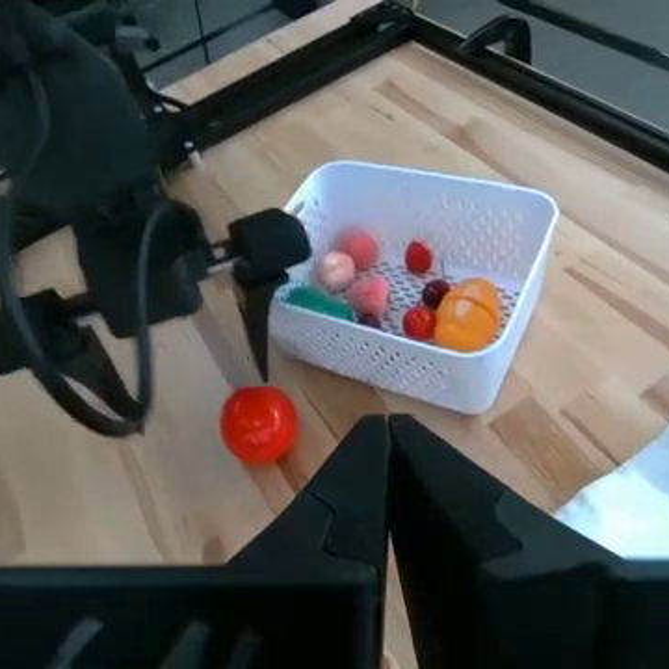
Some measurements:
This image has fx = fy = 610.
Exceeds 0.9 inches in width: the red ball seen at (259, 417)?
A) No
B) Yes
B) Yes
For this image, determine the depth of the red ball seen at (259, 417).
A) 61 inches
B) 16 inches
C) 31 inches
B) 16 inches
